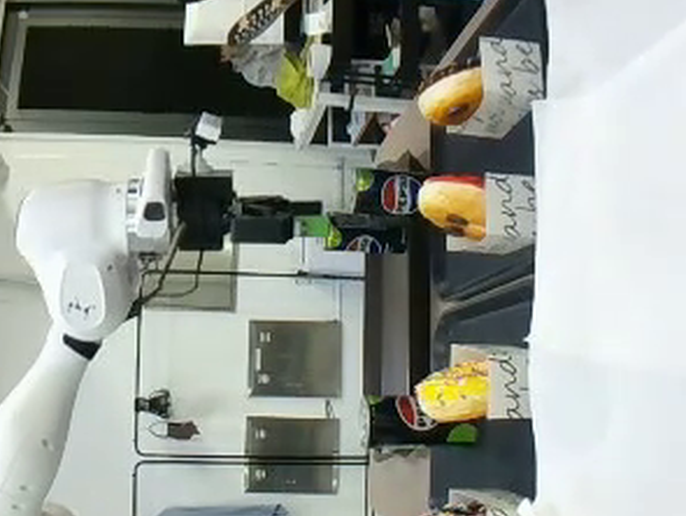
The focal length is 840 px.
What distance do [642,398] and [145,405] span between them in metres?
3.787

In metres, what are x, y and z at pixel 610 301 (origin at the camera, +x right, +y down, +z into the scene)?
(0.159, 0.023, 0.485)

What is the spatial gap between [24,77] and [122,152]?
2.536 ft

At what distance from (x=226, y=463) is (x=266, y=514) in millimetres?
347

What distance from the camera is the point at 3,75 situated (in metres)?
4.354

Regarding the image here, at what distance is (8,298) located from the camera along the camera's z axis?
4031mm

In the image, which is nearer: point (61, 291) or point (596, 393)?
point (596, 393)

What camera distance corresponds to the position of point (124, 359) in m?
4.046

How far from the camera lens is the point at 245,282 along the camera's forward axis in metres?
4.193

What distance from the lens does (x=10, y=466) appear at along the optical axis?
0.878 m

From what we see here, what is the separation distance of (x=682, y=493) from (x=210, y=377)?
379.7 cm

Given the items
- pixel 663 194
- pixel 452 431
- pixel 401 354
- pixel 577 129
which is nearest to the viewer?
pixel 663 194

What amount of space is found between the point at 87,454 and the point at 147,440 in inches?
12.27

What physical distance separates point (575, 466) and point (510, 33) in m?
0.411

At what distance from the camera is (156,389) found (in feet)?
13.230

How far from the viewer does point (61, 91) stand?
438.7cm

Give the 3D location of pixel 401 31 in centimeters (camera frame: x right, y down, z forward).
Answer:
(14.5, -56.0, 202.6)

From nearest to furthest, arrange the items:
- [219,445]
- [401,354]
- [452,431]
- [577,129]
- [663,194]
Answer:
[663,194] → [577,129] → [452,431] → [401,354] → [219,445]

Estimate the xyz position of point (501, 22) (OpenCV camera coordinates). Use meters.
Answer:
(0.150, -0.225, 0.770)

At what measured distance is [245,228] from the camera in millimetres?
930

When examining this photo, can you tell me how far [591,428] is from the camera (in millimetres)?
503

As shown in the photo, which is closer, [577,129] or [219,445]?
[577,129]
